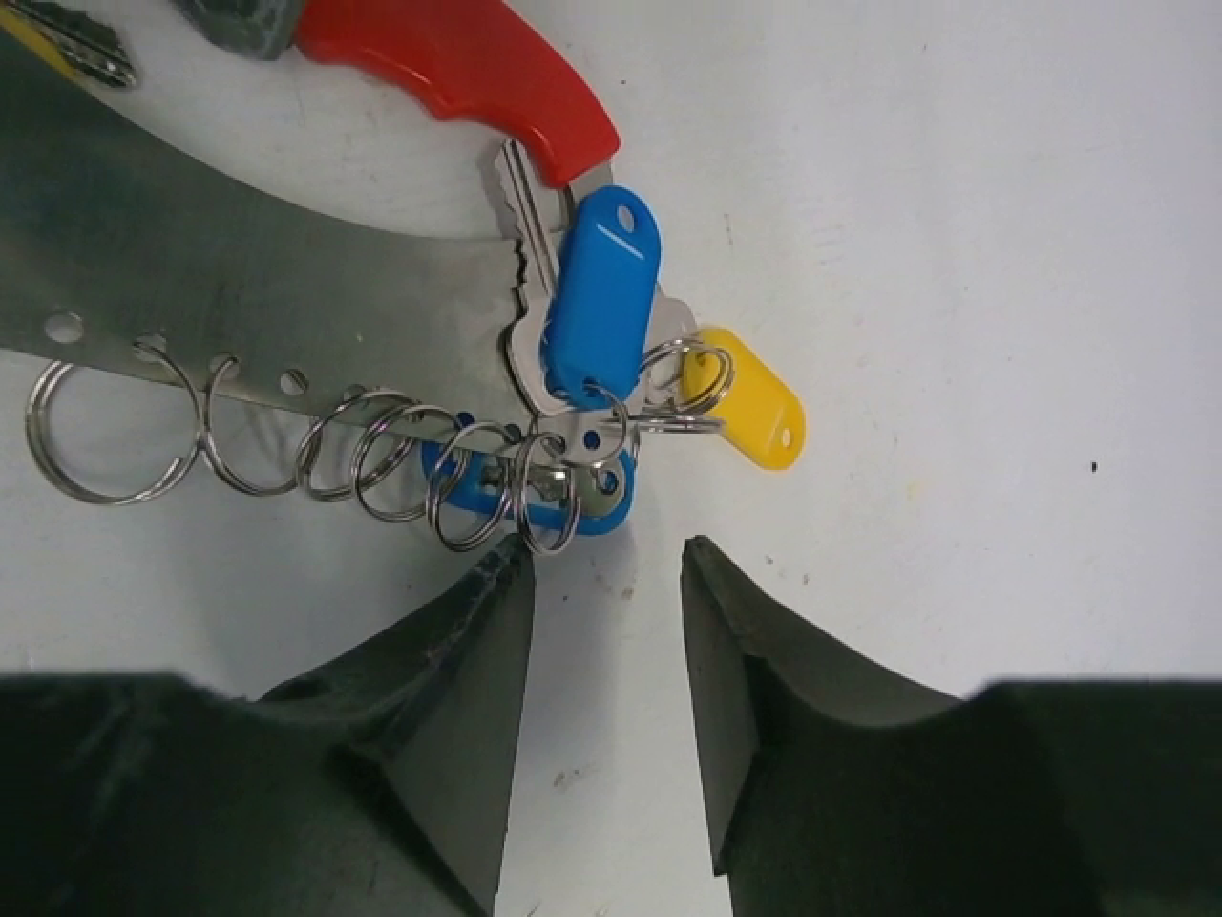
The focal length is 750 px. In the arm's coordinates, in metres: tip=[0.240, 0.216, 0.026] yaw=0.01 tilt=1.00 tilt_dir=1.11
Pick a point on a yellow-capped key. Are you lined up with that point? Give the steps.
Yellow-capped key: at (760, 411)
Going straight down, the gripper lands at: (576, 545)
Error right in the image ≈ 0.054 m
Error up in the image ≈ 0.029 m
Image right, in the arm's axes = (cos(yaw), sin(yaw)) = (cos(0.01), sin(0.01)) = (1.000, 0.010)
Image up, in the arm's axes = (-sin(yaw), cos(yaw)) = (-0.010, 1.000)
Move = error right × image right + error up × image up = 0.054 × (1.000, 0.010) + 0.029 × (-0.010, 1.000) = (0.054, 0.030) m
New position = tip + move = (0.240, 0.216) + (0.054, 0.030) = (0.294, 0.246) m
Length of the move = √(0.054² + 0.030²) = 0.062 m
Lined up (within 0.02 m)? 0.062 ≥ 0.02, so no
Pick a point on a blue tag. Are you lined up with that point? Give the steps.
Blue tag: at (596, 333)
Going straight down, the gripper lands at: (576, 545)
Error right in the image ≈ -0.002 m
Error up in the image ≈ 0.044 m
Image right, in the arm's axes = (cos(yaw), sin(yaw)) = (cos(0.01), sin(0.01)) = (1.000, 0.010)
Image up, in the arm's axes = (-sin(yaw), cos(yaw)) = (-0.010, 1.000)
Move = error right × image right + error up × image up = -0.002 × (1.000, 0.010) + 0.044 × (-0.010, 1.000) = (-0.002, 0.044) m
New position = tip + move = (0.240, 0.216) + (-0.002, 0.044) = (0.238, 0.260) m
Length of the move = √((-0.002)² + 0.044²) = 0.044 m
Lined up (within 0.02 m)? 0.044 ≥ 0.02, so no
